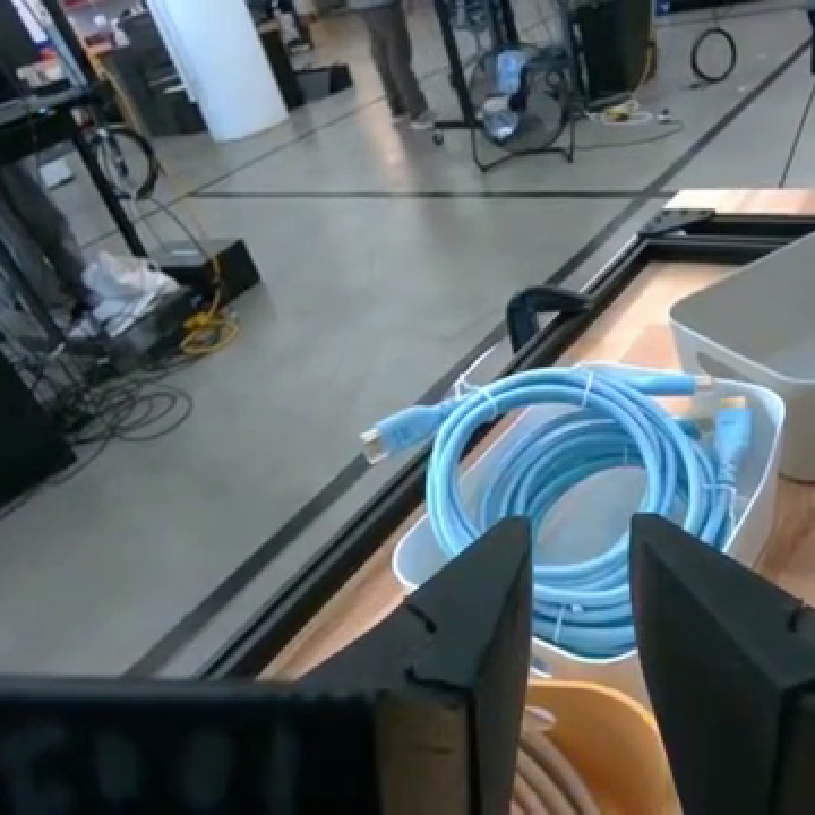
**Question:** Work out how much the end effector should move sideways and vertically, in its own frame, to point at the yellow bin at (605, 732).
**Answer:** right by 1.1 in, down by 6.1 in

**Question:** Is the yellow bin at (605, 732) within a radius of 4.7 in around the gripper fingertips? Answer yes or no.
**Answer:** no

